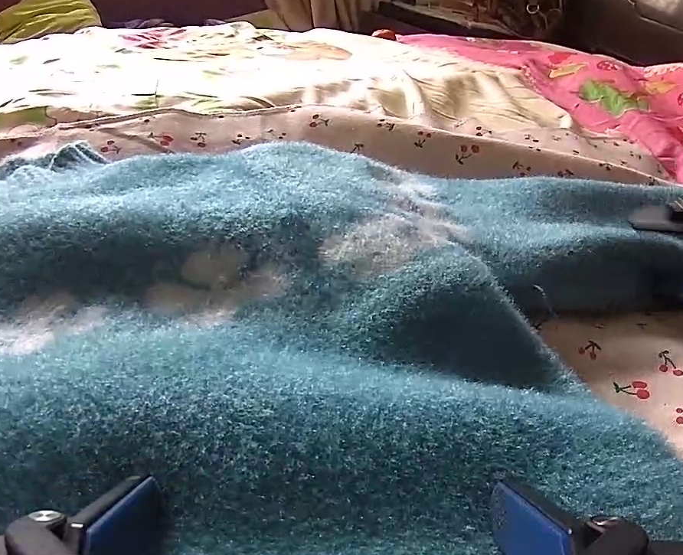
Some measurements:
I need to know which of the pink blanket at [651, 103] and the cherry-print sheet at [651, 379] is farther from the camera.
=> pink blanket
Depth to the fuzzy teal sweater at [184, 357], please. (Unit: millimetres)
=> 173
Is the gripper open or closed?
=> The gripper is open.
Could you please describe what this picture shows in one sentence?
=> A fuzzy teal fabric with pale patches lies on a bed covered with patterned bedding, with the two tips of a gripper visible at the bottom edge.
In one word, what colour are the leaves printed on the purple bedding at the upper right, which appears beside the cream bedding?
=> Green, although the bedding is pink rather than purple.
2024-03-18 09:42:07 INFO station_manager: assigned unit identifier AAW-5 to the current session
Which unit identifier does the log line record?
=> Unit identifier AAW-5.
Range to the surface at [236, 123]? (Unit: millimetres)
=> 416
camera to the surface at [35, 488] distance pls
(Unit: millimetres)
=> 126
